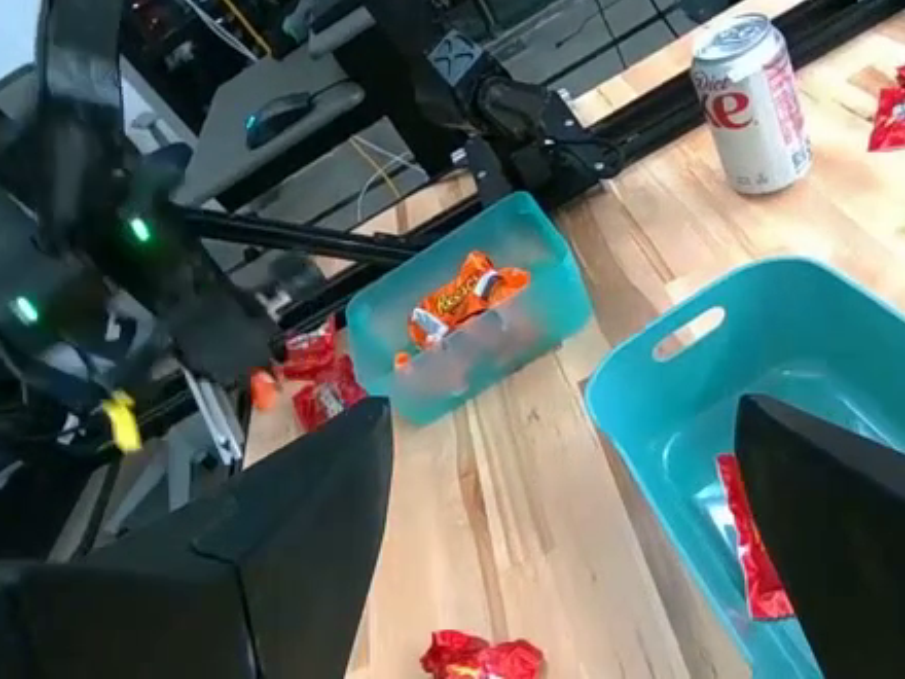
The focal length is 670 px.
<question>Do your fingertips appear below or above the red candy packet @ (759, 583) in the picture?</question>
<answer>Above.</answer>
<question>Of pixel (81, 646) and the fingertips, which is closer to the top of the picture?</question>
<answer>The fingertips.</answer>
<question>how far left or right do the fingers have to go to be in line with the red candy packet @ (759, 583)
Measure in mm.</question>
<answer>Right by 110 mm.</answer>
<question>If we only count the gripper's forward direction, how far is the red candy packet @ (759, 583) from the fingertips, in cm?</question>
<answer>16.0 cm.</answer>
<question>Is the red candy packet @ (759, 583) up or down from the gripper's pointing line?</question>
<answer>Down.</answer>
